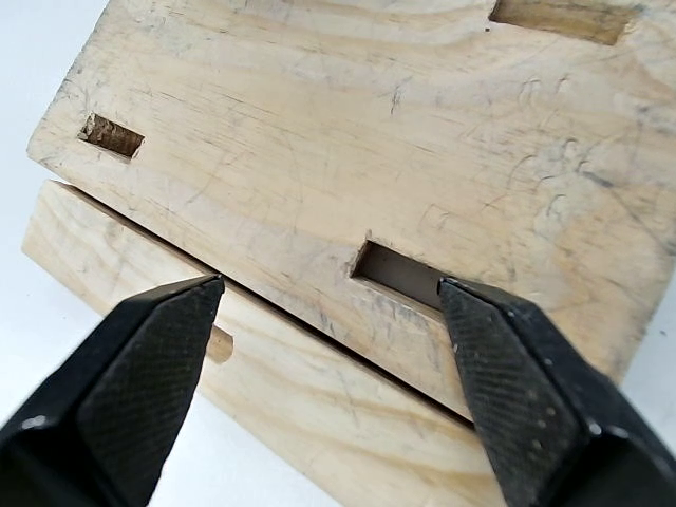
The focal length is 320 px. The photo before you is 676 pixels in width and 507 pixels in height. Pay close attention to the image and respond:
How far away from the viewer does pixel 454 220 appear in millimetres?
107
